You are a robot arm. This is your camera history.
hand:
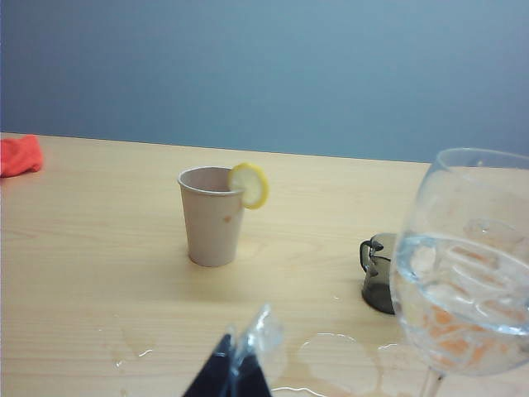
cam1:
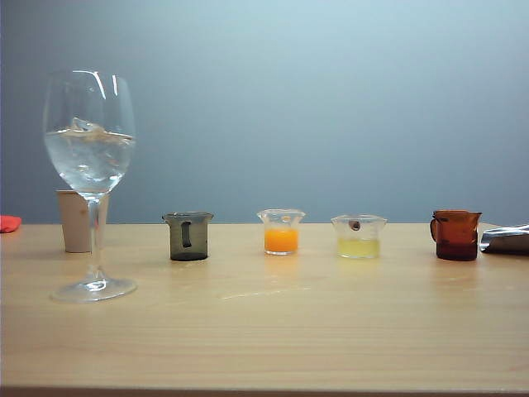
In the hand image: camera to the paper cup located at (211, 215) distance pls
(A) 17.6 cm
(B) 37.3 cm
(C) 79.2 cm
B
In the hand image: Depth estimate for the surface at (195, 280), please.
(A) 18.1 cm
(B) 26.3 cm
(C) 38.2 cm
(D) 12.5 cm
C
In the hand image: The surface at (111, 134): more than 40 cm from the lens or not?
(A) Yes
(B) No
A
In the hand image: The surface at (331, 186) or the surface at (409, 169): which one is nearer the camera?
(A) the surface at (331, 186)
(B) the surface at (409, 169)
A
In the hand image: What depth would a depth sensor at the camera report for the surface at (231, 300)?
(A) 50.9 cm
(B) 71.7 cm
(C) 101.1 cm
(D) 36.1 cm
D
